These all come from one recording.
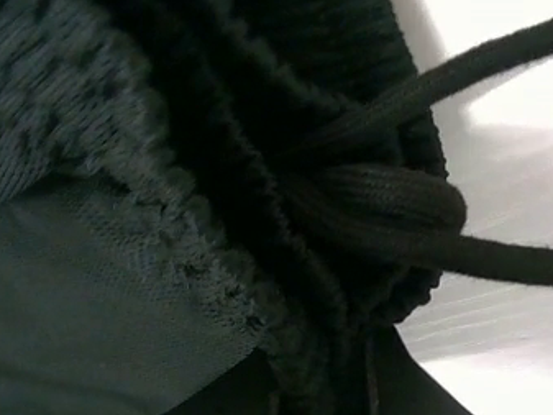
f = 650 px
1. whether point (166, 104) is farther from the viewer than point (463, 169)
no
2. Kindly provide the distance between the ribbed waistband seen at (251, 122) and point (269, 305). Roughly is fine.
3 cm
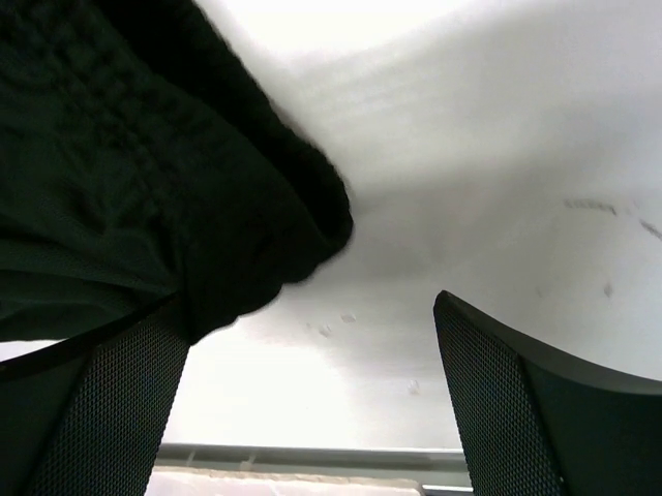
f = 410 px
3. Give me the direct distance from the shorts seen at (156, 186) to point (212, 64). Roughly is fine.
Looks like 5 cm.
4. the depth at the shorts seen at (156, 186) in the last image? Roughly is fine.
I'd say 14 cm.
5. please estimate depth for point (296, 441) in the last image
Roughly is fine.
The depth is 26 cm.
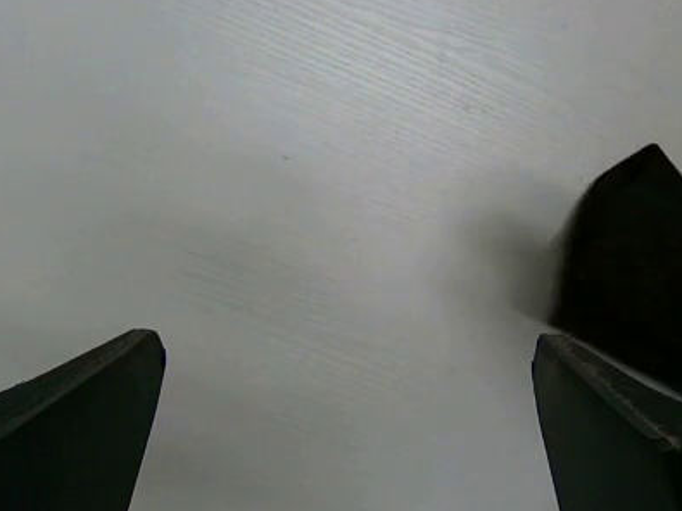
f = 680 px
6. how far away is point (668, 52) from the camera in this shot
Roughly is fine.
43 cm or so.
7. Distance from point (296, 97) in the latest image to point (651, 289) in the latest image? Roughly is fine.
Somewhere around 26 cm.
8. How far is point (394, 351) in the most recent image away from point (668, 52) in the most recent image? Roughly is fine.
roughly 27 cm
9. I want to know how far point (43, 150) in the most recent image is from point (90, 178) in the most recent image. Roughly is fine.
They're about 3 cm apart.
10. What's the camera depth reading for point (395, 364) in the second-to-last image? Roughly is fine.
Somewhere near 19 cm.
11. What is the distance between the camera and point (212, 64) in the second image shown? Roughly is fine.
Estimated at 12 cm.
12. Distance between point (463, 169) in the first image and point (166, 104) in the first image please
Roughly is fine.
Somewhere around 6 cm.
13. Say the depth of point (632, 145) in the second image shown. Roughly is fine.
Somewhere near 11 cm.
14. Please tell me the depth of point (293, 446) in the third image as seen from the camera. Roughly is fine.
I'd estimate 43 cm.
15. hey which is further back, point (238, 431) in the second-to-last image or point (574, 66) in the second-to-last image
Looks like point (238, 431) in the second-to-last image.
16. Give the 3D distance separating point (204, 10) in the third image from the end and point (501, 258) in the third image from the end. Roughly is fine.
Roughly 6 cm in a straight line.
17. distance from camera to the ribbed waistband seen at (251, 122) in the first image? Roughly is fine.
Close to 12 cm.
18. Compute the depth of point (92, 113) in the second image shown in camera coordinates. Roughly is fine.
It's roughly 13 cm from the lens.
